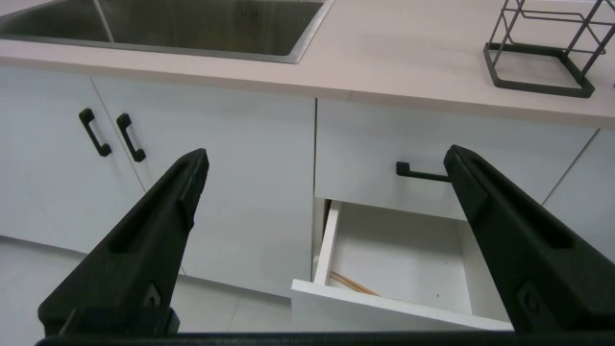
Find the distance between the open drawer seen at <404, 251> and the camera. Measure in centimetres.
About 72.0 cm.
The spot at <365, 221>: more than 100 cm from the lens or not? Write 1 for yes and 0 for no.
0
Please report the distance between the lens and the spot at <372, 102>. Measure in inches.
It's about 17.0 in away.
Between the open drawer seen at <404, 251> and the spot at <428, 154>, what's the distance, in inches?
I get 12.2 in.
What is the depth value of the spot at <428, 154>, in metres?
0.491 m from the camera.
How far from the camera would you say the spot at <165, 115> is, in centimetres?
I'd estimate 54.9 cm.
